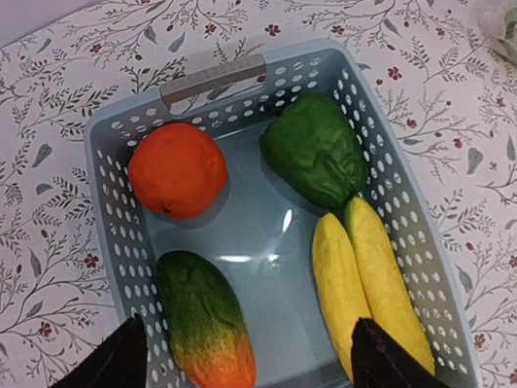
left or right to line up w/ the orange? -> left
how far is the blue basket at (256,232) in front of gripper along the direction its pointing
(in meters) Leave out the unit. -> 0.164
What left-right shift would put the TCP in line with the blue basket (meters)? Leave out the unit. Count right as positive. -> 0.006
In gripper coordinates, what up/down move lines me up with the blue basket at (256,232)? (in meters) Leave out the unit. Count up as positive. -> -0.081
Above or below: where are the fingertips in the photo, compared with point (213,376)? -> above
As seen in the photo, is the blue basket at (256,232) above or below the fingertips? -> above
